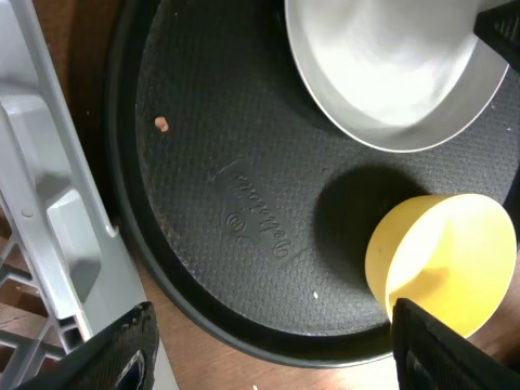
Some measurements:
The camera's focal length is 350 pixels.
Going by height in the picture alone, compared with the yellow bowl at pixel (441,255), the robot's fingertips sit lower.
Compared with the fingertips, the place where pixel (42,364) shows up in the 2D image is lower.
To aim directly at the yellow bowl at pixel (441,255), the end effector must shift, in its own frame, down.
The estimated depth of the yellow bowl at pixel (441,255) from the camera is 30.5 centimetres.
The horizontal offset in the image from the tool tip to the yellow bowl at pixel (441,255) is 14.4 centimetres to the right.
